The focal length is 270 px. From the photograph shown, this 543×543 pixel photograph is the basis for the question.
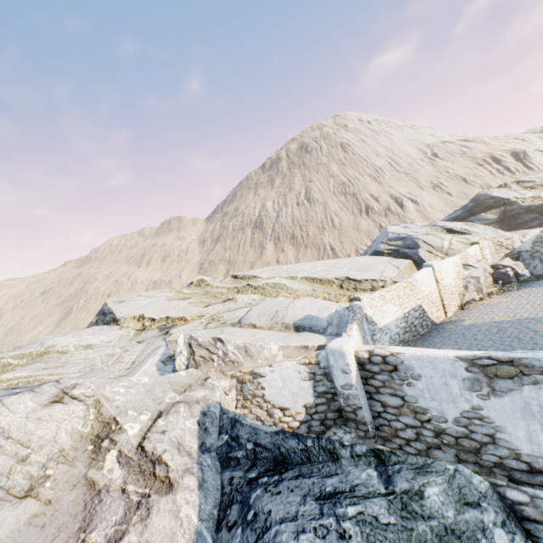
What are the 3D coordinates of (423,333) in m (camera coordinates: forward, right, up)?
(14.18, 7.95, -3.26)

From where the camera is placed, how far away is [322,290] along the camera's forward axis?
56.4 feet

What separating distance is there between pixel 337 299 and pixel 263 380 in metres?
10.2

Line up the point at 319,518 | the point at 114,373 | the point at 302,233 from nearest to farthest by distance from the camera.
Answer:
1. the point at 319,518
2. the point at 114,373
3. the point at 302,233

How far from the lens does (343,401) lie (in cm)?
695

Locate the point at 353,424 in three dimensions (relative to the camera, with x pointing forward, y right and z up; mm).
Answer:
(6891, 2078, -3887)

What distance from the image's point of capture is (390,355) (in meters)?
6.13

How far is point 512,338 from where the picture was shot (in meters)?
11.1

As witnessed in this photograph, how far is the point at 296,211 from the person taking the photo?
63281mm

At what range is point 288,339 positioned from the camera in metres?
9.28

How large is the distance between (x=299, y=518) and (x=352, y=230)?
169 feet

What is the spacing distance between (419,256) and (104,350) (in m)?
20.4

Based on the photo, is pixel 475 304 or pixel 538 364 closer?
pixel 538 364

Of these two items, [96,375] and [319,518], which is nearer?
[319,518]

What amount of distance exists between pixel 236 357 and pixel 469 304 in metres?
15.2

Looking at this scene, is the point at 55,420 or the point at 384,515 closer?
the point at 384,515

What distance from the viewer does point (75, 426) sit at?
215 inches

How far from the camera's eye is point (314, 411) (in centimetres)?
737

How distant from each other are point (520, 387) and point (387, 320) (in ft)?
27.4

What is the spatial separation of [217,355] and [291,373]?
2.35m

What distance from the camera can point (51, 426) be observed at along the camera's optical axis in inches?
209

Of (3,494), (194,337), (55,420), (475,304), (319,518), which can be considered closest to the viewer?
(319,518)

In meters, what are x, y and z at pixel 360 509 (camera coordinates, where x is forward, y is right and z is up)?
(4.13, 1.35, -3.62)
